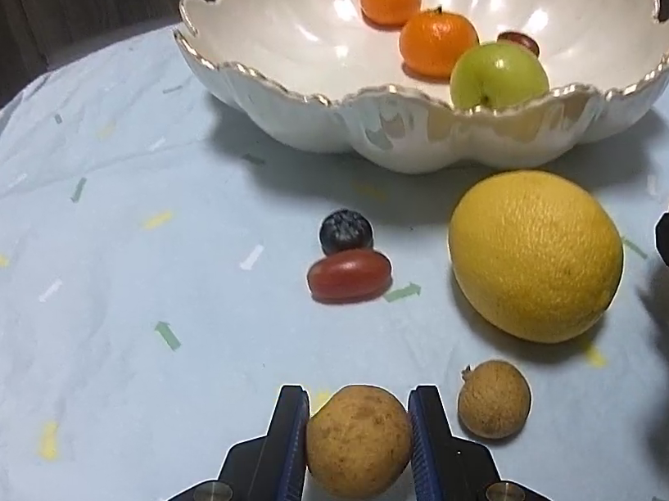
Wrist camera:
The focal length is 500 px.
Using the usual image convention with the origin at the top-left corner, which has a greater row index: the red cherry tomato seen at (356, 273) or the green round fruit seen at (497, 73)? The red cherry tomato.
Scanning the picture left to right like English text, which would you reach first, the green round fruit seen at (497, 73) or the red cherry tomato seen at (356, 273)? The red cherry tomato.
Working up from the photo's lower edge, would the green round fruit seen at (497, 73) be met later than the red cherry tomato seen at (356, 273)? Yes.
